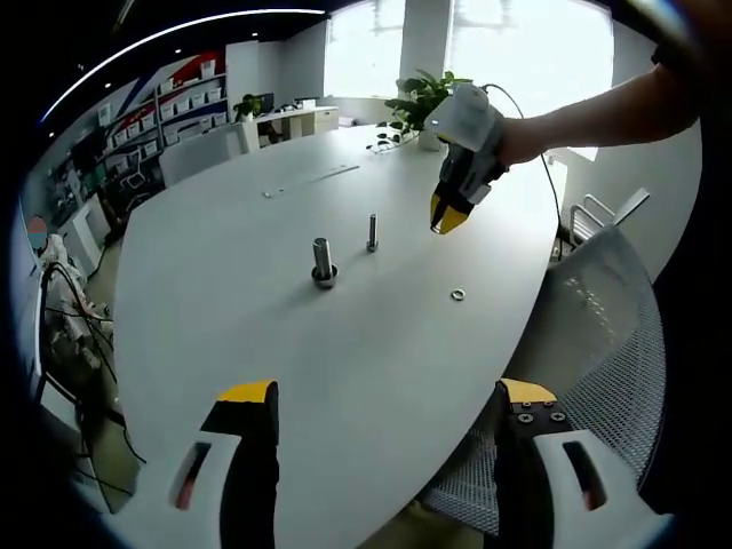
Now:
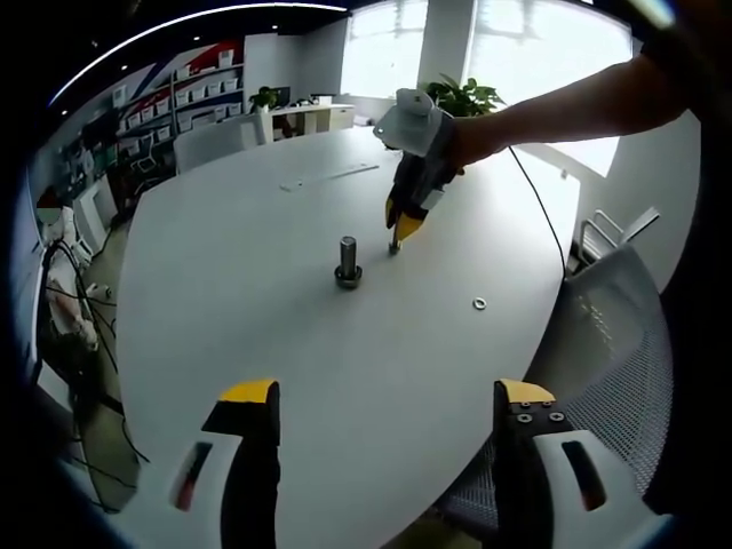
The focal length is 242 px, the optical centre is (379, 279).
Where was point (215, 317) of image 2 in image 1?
[206, 324]
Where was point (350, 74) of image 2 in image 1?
[332, 77]
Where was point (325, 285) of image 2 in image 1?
[306, 286]
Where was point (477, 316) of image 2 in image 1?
[457, 307]
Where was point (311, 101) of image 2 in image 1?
[295, 105]
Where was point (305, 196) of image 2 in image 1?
[288, 201]
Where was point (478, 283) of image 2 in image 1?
[458, 274]
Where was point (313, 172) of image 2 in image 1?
[296, 177]
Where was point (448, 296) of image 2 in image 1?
[427, 289]
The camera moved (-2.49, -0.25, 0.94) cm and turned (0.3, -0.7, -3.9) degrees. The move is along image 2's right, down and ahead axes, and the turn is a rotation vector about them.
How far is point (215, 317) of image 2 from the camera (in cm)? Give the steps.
Same point in image 1: (206, 324)
Lens distortion: too large to triangulate
Depth ≈ 25.6 cm
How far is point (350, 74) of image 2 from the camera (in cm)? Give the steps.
Same point in image 1: (332, 77)
Lens distortion: too large to triangulate
Depth ≈ 310.1 cm
